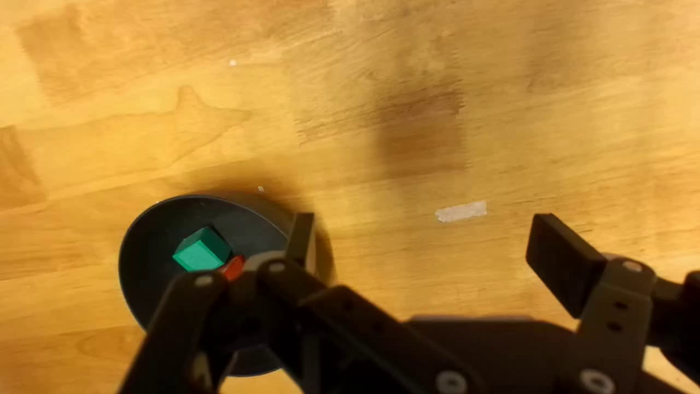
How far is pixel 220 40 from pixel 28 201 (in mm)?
262

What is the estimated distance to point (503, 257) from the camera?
0.342 m

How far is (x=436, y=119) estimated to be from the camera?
1.024 feet

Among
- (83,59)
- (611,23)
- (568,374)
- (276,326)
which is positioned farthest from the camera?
(83,59)

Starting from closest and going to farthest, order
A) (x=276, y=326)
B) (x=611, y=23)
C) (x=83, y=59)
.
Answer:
1. (x=276, y=326)
2. (x=611, y=23)
3. (x=83, y=59)

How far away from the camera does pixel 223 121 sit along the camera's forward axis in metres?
0.340

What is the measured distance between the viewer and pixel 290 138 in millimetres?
336

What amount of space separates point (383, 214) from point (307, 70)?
0.133 m

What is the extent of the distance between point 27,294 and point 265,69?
37.3 centimetres

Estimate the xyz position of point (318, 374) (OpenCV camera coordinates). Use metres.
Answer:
(-0.008, 0.044, 0.100)

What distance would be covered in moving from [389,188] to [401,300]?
110 millimetres

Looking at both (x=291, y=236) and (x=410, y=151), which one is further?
(x=410, y=151)

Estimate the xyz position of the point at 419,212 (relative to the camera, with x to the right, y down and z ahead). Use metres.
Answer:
(0.058, 0.011, 0.340)

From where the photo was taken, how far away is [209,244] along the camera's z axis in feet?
1.162

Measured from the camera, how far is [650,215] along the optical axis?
0.311 m

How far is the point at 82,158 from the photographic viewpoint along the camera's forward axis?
14.71 inches

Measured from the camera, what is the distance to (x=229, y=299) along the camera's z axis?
0.108 meters

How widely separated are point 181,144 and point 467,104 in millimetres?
244

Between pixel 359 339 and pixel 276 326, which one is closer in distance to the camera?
pixel 359 339

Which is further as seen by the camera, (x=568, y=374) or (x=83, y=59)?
(x=83, y=59)

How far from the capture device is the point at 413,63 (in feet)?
0.987

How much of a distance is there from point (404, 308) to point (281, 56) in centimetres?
24.6

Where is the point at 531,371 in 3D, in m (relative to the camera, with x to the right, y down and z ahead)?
(0.036, 0.035, 0.080)
